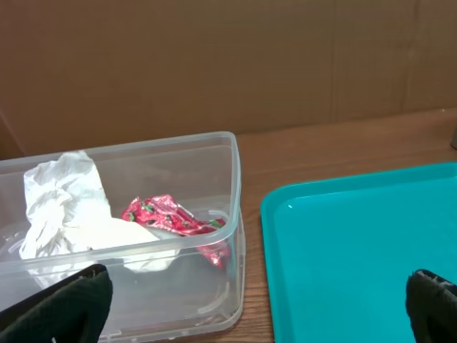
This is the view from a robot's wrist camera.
1. Say how far the tool tip is from the white napkin at x=74, y=225. [inches] Format: JSON
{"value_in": 11.6}
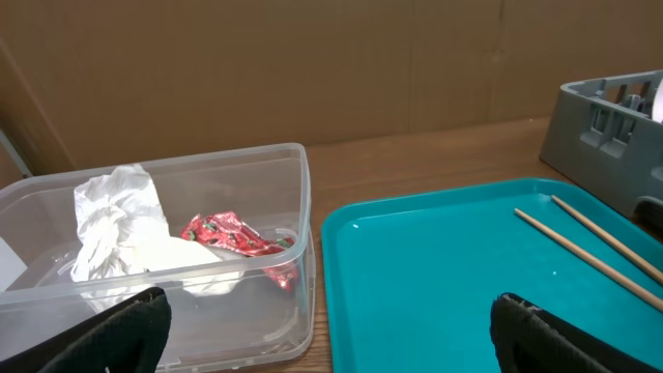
2. Say how far the tool tip is from the red wrapper. [inches] Format: JSON
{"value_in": 10.9}
